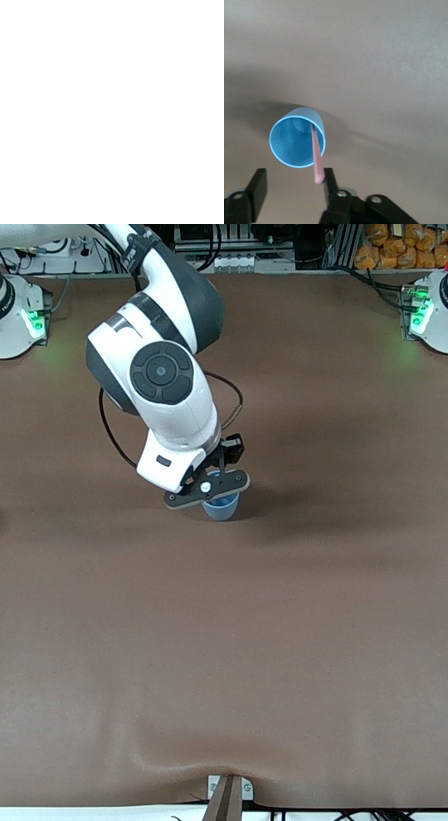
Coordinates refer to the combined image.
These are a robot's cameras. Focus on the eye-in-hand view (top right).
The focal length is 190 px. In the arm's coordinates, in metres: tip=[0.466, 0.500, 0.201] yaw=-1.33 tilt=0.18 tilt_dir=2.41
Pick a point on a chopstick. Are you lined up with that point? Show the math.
Chopstick: pixel (317, 156)
Going straight down, the gripper lands at: (311, 129)
Offset right in the picture ≈ 0.016 m
Offset up in the picture ≈ 0.003 m
Picture right, in the arm's axes = (cos(yaw), sin(yaw)) = (cos(-1.33), sin(-1.33)) = (0.238, -0.971)
Picture up, in the arm's axes = (-sin(yaw), cos(yaw)) = (0.971, 0.238)
Move = offset right * picture right + offset up * picture up = 0.016 * (0.238, -0.971) + 0.003 * (0.971, 0.238) = (0.007, -0.015) m
New position = tip + move = (0.466, 0.500) + (0.007, -0.015) = (0.473, 0.485) m
Distance to move = sqrt(0.007^2 + (-0.015)^2) = 0.017 m
Lined up (within 0.02 m)? 0.017 < 0.02, so yes
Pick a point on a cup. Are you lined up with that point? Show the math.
Cup: pixel (297, 143)
Going straight down, the gripper lands at: (311, 129)
Offset right in the picture ≈ -0.031 m
Offset up in the picture ≈ -0.039 m
Picture right, in the arm's axes = (cos(yaw), sin(yaw)) = (cos(-1.33), sin(-1.33)) = (0.238, -0.971)
Picture up, in the arm's axes = (-sin(yaw), cos(yaw)) = (0.971, 0.238)
Move = offset right * picture right + offset up * picture up = -0.031 * (0.238, -0.971) + (-0.039) * (0.971, 0.238) = (-0.045, 0.021) m
New position = tip + move = (0.466, 0.500) + (-0.045, 0.021) = (0.421, 0.521) m
Distance to move = sqrt((-0.045)^2 + 0.021^2) = 0.050 m
Lined up (within 0.02 m)? 0.050 >= 0.02, so no
